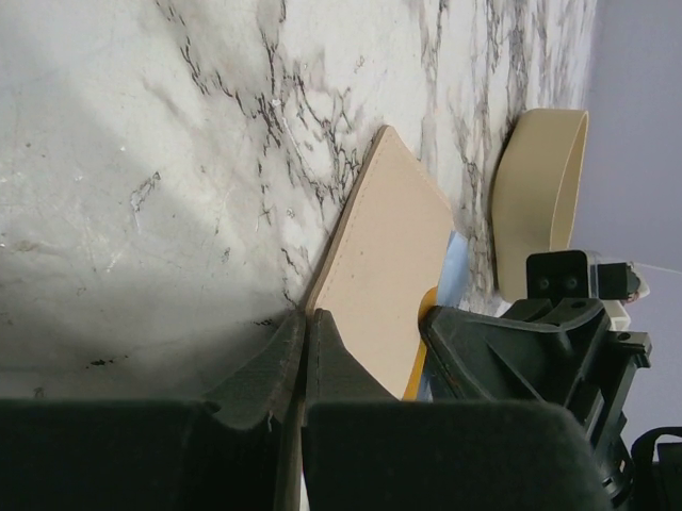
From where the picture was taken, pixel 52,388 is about 3.4 inches away.
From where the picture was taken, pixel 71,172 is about 3.1 inches away.
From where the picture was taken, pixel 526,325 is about 8.5 inches away.
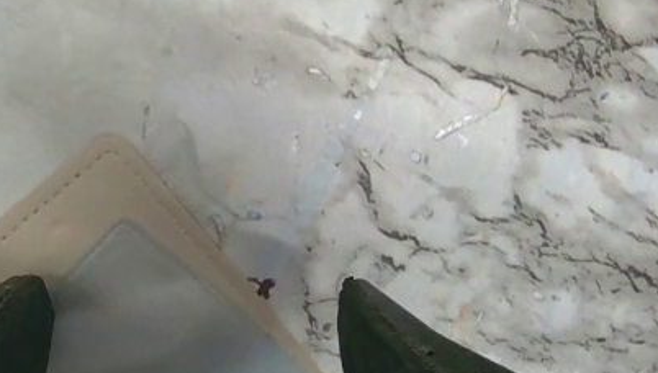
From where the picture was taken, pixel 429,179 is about 6.7 inches away.
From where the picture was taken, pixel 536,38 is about 6.7 inches away.
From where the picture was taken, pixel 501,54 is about 6.7 inches away.
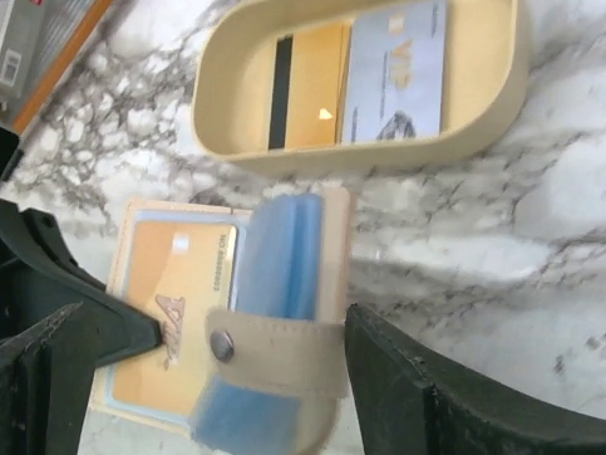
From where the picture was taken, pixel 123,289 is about 9.9 inches away.
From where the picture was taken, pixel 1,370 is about 3.5 inches away.
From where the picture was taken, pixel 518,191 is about 10.9 inches away.
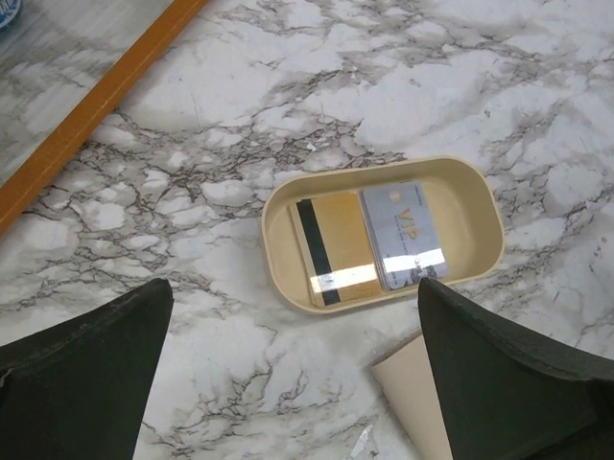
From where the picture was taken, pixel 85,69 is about 13.5 inches away.
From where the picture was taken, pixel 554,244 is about 15.1 inches away.
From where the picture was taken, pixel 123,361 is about 4.3 inches away.
